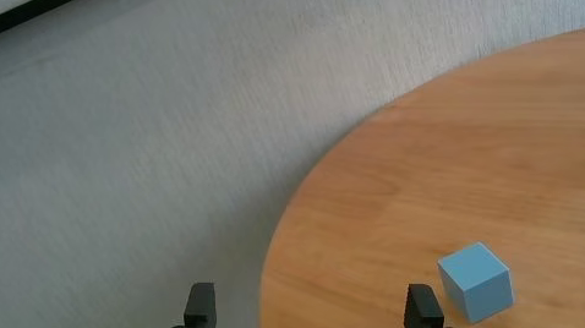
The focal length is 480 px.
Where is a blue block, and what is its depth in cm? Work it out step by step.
Pixel: (475, 278)
Edges: (463, 250), (493, 314)
Apparent size = √((493 - 463)² + (314 - 250)²) = 71 px
Actual size ≈ 4.1 cm
Depth = focal length × actual size / apparent size = 480 × 4.1 / 71 = 27.7 cm
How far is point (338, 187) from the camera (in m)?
0.465
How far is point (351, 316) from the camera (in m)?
0.331
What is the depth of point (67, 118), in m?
0.460
